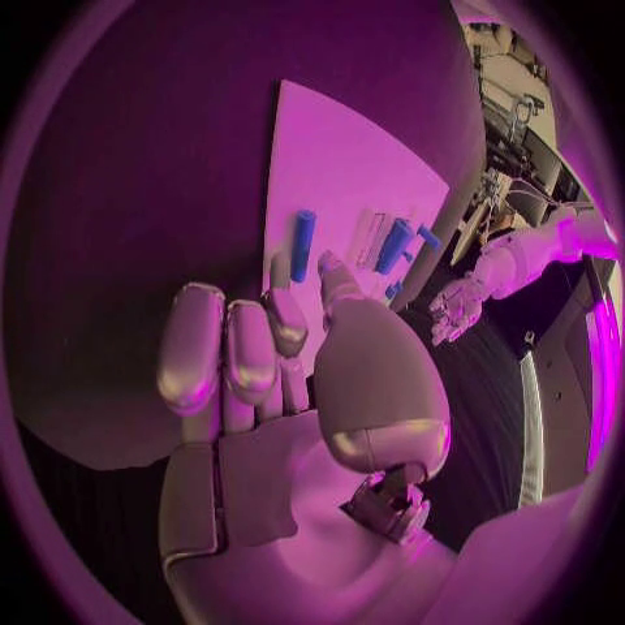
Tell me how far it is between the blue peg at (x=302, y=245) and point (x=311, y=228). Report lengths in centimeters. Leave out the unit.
1.3

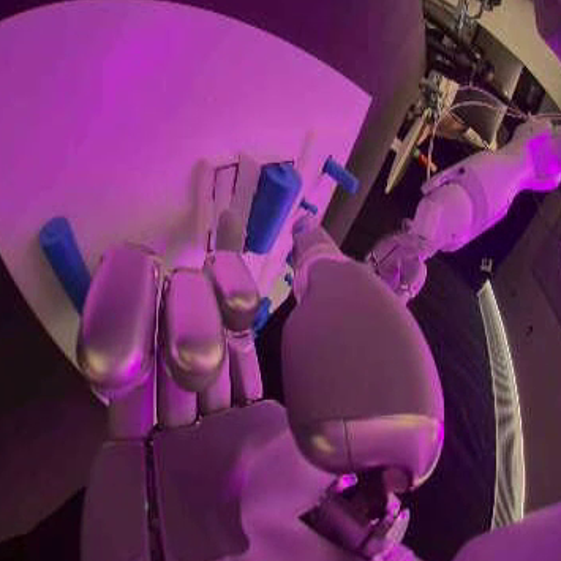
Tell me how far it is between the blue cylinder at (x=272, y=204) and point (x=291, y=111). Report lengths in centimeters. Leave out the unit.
6.7

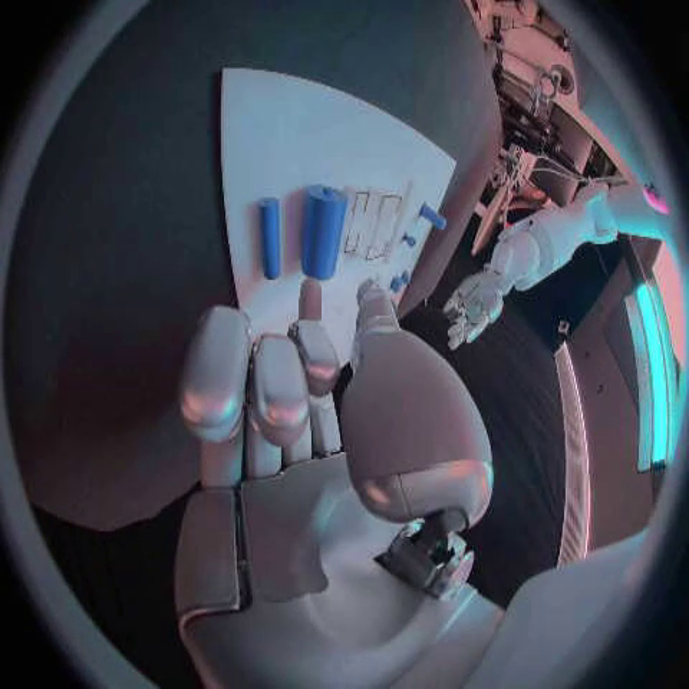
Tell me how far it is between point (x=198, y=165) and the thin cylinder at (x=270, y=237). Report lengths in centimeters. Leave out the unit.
6.1

